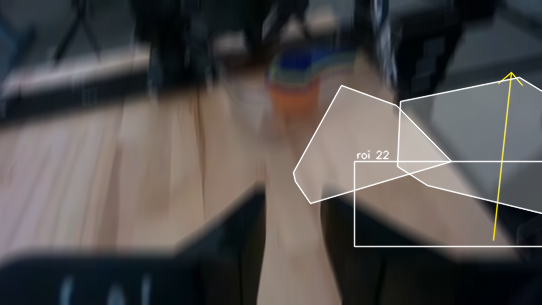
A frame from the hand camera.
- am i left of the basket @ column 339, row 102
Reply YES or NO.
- YES
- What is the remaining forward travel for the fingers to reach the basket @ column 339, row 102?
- 36.0 centimetres
